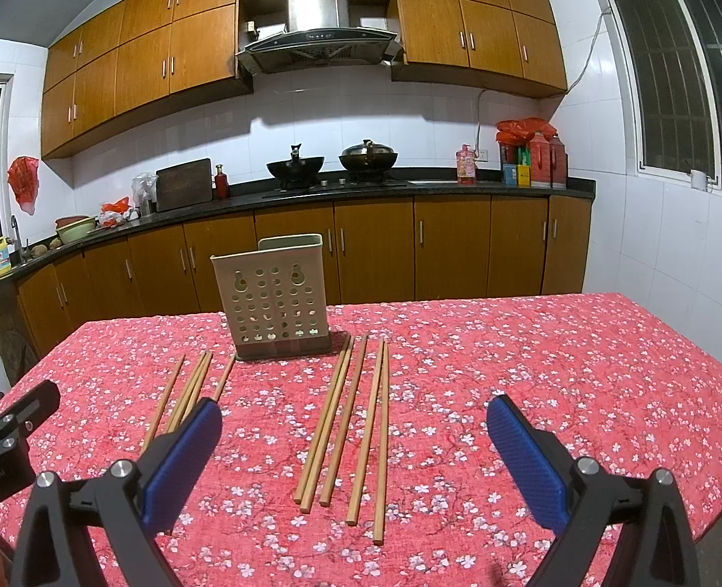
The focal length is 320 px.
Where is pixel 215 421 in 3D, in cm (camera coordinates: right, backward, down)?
(-5.1, -9.6, 4.4)

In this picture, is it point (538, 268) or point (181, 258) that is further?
point (538, 268)

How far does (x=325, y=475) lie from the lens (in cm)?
22.7

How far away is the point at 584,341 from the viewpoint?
0.388 meters

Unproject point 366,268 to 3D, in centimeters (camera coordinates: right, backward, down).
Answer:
(2.8, -156.2, -12.5)

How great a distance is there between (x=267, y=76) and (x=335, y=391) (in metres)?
2.079

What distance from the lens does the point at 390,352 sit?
0.405m

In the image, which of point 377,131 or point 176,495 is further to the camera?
point 377,131

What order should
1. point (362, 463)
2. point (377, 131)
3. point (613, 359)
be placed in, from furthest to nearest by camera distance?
point (377, 131) → point (613, 359) → point (362, 463)

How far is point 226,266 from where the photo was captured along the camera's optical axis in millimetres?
345

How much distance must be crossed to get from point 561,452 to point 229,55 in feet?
6.407

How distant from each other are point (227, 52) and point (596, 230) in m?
2.349

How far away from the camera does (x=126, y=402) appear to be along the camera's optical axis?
0.981 feet

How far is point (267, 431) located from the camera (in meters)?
0.276

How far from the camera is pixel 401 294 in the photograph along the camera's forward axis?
1.629 meters

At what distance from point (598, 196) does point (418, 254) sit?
3.983 ft

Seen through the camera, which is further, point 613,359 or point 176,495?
point 613,359

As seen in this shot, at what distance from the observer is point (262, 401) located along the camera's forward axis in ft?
1.041

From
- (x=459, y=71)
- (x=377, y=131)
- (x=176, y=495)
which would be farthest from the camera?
(x=377, y=131)

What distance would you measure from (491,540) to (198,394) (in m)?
0.332

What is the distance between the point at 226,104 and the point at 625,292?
265.8cm

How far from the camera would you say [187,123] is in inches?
66.21

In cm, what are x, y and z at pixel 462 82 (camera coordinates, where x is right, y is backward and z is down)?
(66.8, -168.9, -139.0)
